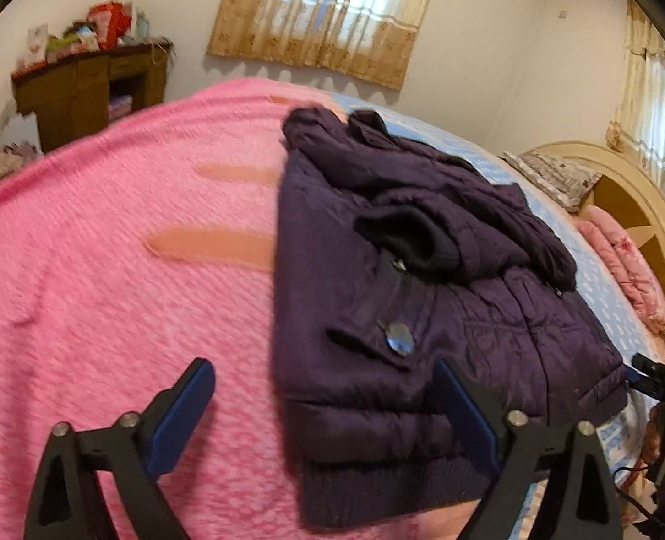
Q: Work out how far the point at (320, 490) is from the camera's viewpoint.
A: 8.6 cm.
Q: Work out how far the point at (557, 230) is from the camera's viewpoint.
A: 60.8 cm.
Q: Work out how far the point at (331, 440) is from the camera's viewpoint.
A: 9.2 cm.
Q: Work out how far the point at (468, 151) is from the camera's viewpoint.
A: 102.6 cm.
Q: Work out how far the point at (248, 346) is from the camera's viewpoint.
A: 13.7 cm.
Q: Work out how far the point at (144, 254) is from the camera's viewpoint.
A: 15.9 cm.
